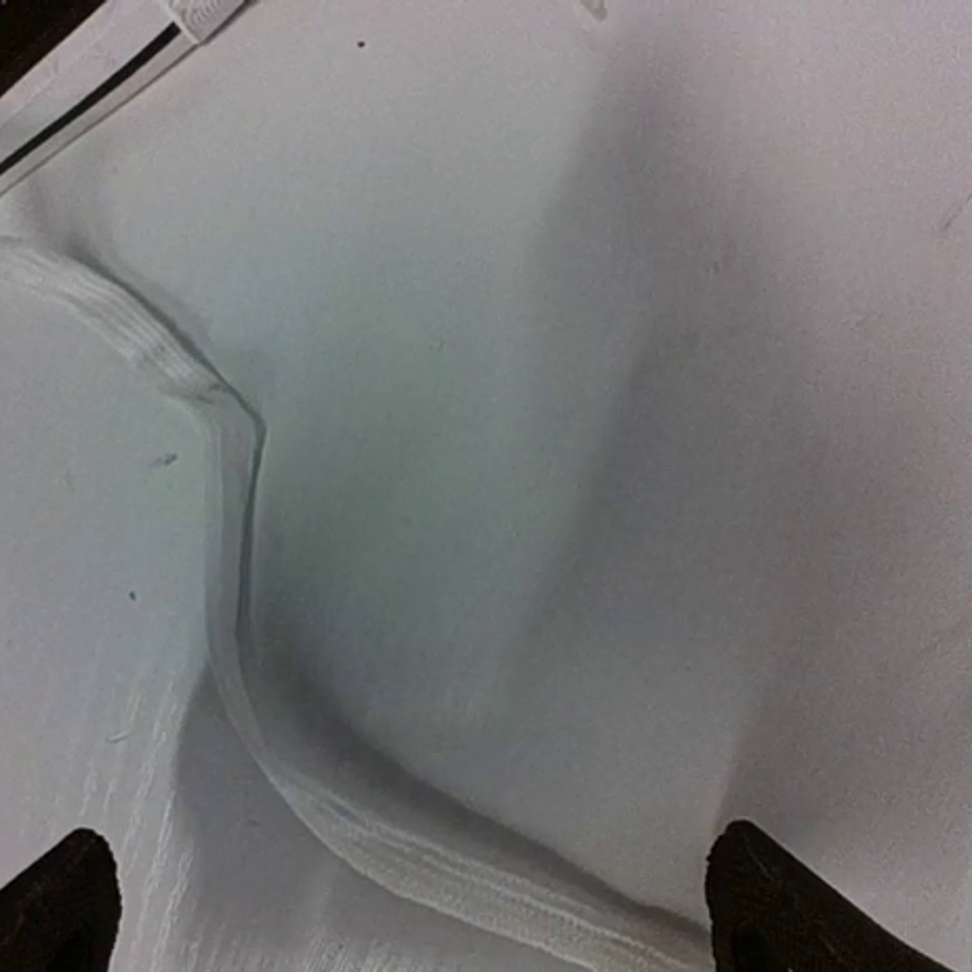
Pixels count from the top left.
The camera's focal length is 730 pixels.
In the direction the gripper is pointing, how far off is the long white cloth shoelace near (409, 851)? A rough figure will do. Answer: Around 0.01 m.
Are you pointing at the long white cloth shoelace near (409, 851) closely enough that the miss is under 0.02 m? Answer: Yes.
